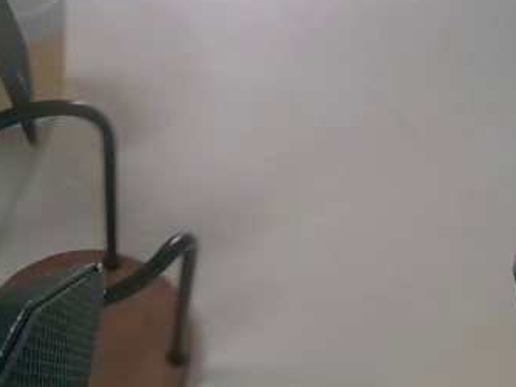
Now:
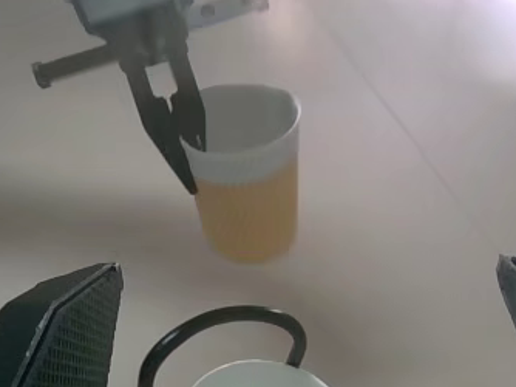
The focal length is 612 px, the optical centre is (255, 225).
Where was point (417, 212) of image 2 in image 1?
[249, 27]
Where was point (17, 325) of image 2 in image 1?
on the gripper
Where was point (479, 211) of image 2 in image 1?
[310, 15]
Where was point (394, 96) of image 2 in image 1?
out of view
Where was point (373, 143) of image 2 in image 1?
out of view
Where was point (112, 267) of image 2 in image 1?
on the gripper
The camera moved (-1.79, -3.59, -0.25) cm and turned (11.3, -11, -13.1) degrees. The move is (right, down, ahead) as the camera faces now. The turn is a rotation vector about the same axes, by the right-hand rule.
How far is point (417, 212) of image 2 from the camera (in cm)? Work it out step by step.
Match in image 1: (249, 27)
Lens distortion: small
Corrected for the turn = (249, 27) rotated by (-11.3, 11, 13.1) degrees = (396, 167)
Parallax in y = 167 - 212 = -45 px
Pixels from centre = 167 - 225 = -58 px
Depth = (focal length * move down - pixels from centre * move ahead) / parallax = (612 * (-3.59) - (-58) * (-0.25)) / (-45) = (-2197.08 - 14.5) / (-45) = -2211.58 / (-45) = 49.1 cm
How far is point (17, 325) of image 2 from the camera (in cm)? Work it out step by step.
Match in image 1: it moves with the camera, so can't triangulate
Depth ~ 7.3 cm
